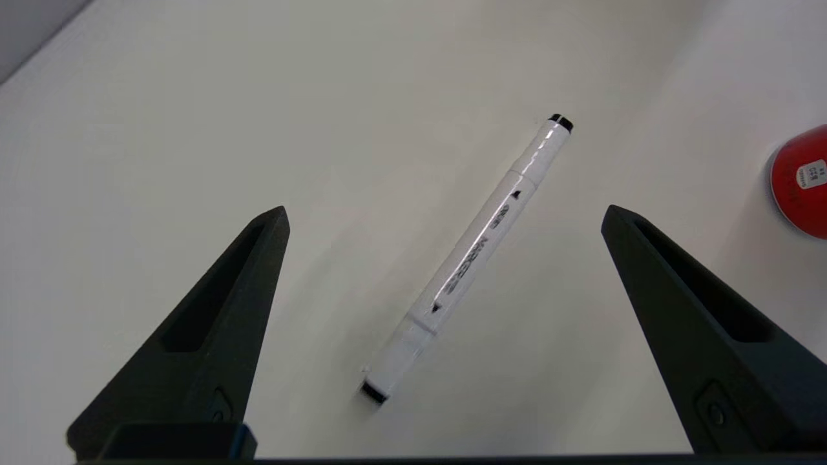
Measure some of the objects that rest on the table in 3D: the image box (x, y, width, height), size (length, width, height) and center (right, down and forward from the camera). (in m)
white marker pen: [361, 114, 212, 290]; [0.155, 0.016, 0.017]; [0.026, 0.009, 0.193] m

